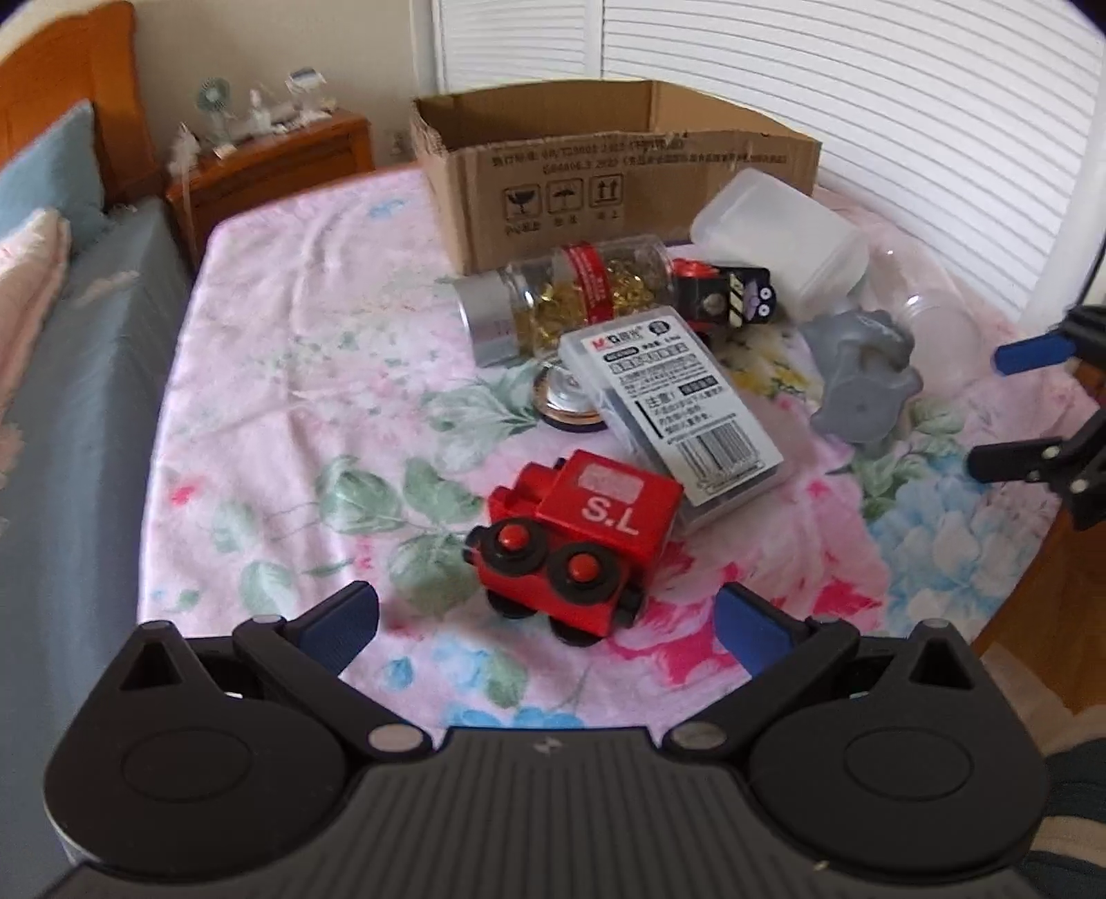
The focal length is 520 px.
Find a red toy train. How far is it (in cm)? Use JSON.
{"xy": [574, 541], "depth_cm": 13.7}
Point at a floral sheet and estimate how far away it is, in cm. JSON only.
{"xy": [336, 441], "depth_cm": 20.1}
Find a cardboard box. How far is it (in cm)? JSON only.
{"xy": [531, 170], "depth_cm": 23.4}
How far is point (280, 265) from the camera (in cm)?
30.7
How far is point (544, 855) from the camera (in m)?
0.041
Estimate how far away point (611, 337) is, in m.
0.195
